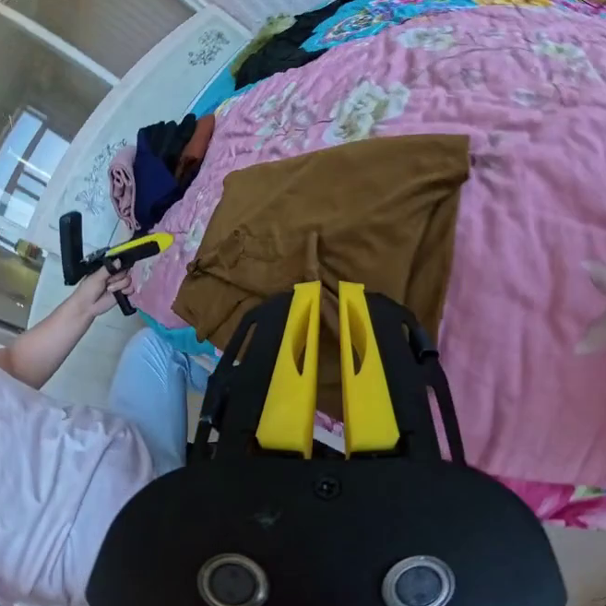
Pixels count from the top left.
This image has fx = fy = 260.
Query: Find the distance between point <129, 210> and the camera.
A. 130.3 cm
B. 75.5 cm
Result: B
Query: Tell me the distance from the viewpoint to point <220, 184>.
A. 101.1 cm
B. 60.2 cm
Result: B
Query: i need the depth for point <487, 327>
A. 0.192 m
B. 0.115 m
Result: A
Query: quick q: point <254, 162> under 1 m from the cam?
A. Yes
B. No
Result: A
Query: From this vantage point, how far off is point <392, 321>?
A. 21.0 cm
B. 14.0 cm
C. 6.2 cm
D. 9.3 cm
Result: D
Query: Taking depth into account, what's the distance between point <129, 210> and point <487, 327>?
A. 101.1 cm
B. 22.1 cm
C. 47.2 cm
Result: A
